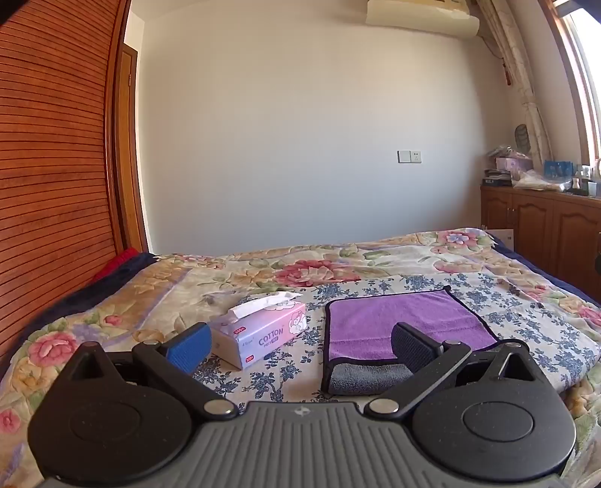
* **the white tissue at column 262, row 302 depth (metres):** 0.414
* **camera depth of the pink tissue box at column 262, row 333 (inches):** 15.9
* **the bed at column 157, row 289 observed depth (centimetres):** 71.5
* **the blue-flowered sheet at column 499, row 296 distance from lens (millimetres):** 516
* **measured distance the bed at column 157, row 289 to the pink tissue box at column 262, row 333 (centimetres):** 47.1
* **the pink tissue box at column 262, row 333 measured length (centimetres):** 16.9
